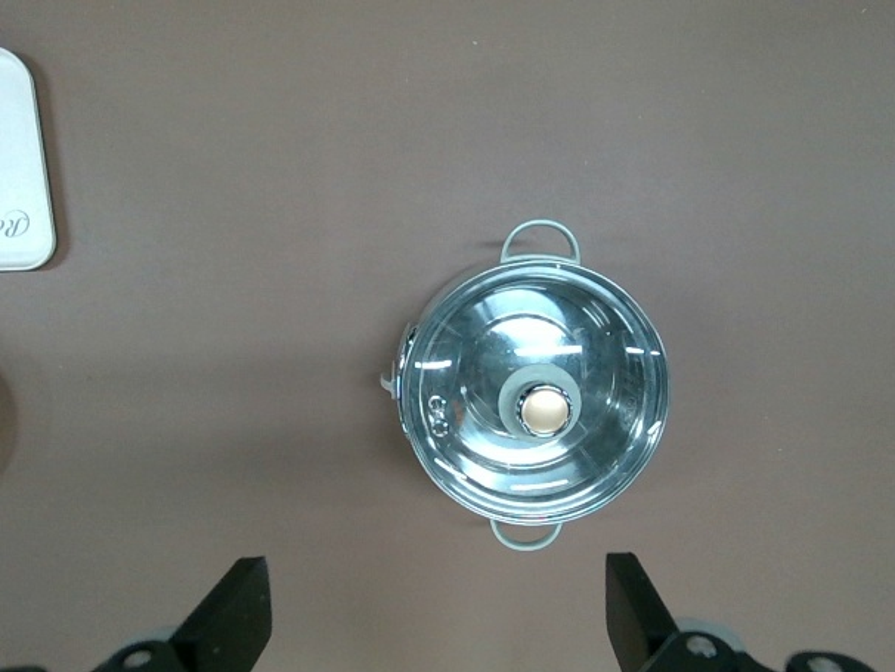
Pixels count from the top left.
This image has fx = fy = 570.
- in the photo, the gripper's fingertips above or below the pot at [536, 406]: below
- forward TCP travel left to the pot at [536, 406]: 0.33m
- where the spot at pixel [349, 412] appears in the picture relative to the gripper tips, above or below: above
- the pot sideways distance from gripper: 0.07m to the right
